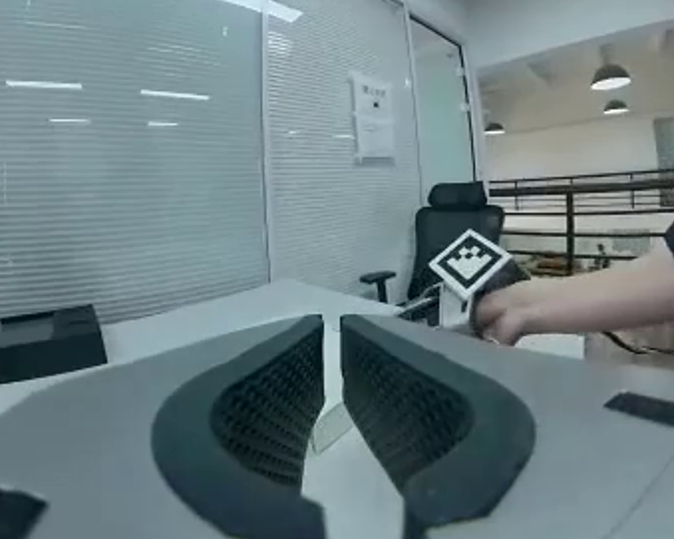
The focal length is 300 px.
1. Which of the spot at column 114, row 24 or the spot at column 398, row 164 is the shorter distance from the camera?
The spot at column 114, row 24.
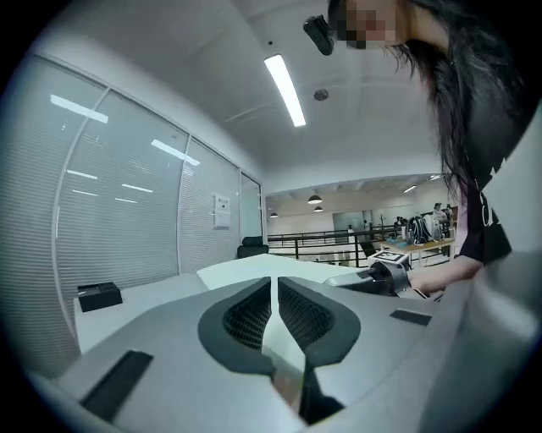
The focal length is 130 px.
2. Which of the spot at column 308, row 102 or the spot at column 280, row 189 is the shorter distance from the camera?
The spot at column 308, row 102.
